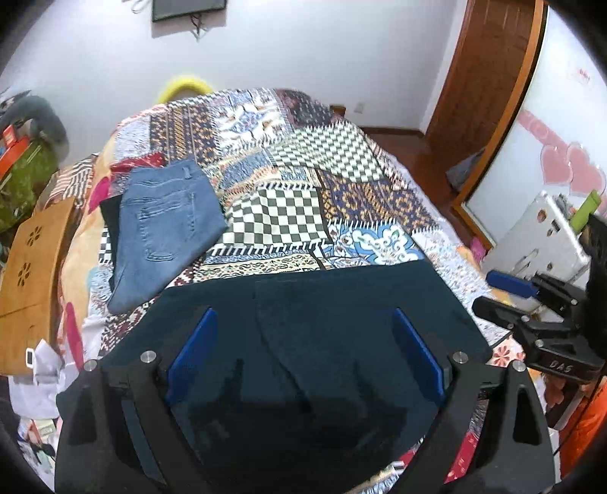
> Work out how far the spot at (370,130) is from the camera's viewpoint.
Around 1833 millimeters
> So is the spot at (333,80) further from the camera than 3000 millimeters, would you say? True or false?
False
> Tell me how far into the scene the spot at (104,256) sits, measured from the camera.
Around 336 millimeters
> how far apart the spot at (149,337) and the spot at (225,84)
Around 1447 millimeters
